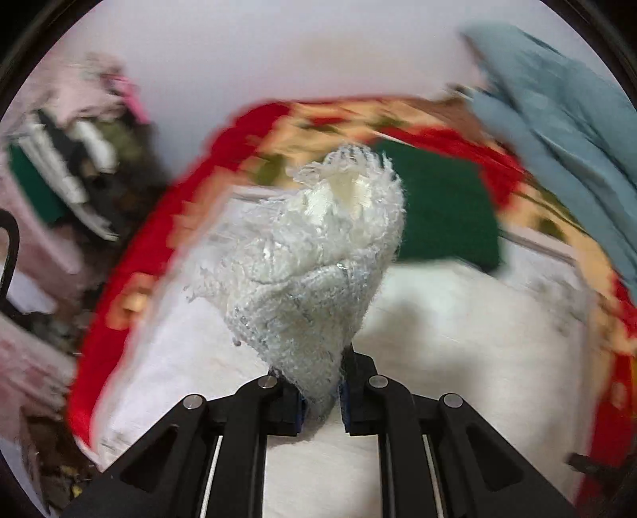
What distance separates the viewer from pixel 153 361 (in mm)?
378

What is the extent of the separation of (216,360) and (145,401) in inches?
7.57

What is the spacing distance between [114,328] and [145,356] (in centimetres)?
15.2

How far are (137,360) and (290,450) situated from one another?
0.37 metres

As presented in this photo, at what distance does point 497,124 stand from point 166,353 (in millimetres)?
1076

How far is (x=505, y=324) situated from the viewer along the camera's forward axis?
304 millimetres

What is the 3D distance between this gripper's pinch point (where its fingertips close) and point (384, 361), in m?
0.23

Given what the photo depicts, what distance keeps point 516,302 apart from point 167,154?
202.6 centimetres

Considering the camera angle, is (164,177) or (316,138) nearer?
(316,138)

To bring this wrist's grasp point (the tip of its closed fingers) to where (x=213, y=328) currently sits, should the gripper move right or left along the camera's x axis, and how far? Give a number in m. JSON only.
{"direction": "left", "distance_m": 0.192}

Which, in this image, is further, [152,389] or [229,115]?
[229,115]

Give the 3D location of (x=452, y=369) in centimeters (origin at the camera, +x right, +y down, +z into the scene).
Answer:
(19.0, 14.2, 29.4)

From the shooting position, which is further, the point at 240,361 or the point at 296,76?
the point at 296,76

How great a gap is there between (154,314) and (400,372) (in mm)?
500

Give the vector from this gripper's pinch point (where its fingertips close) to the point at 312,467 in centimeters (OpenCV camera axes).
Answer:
(-1.1, 23.3, 12.0)

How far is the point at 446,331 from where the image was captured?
0.33m

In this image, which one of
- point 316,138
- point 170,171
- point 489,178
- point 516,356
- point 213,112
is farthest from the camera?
point 170,171

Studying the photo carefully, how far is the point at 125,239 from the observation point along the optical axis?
1239mm

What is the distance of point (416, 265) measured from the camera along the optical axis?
1.291ft

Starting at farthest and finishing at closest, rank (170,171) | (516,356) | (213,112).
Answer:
(170,171) → (213,112) → (516,356)

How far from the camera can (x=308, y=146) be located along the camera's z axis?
71.7cm

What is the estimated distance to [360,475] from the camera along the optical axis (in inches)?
9.23

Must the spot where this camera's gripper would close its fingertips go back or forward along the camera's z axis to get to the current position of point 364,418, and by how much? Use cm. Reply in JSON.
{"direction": "back", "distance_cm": 6.7}

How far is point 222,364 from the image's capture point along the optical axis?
358mm

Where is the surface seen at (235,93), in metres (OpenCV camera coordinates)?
(-0.443, -0.920, 0.963)

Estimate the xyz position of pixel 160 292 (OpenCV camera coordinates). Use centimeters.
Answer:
(-36.8, 5.0, 47.1)

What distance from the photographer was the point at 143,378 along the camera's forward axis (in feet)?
1.17
